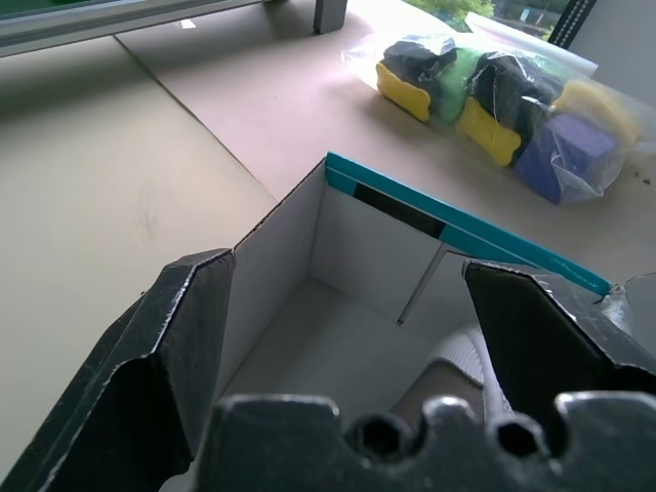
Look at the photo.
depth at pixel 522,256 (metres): 0.171
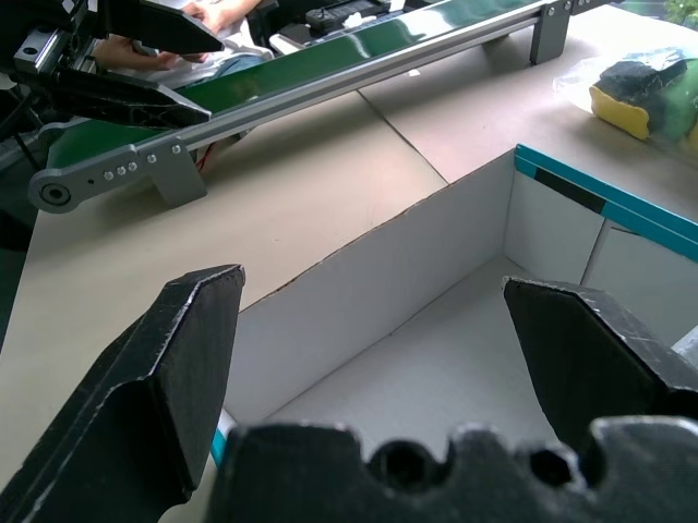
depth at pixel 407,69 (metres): 0.454
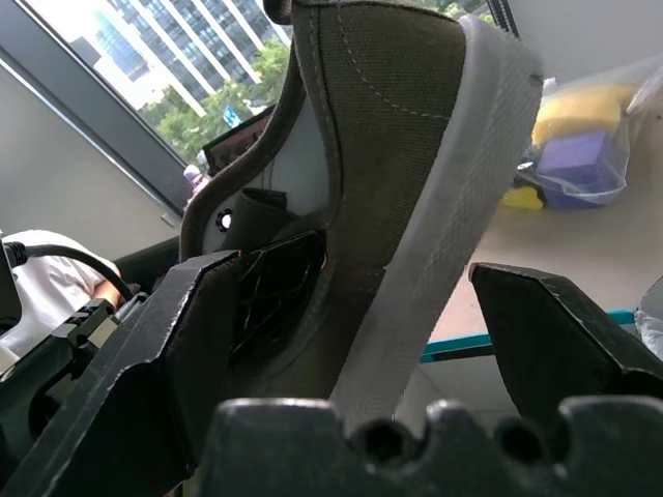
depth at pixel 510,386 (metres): 0.086
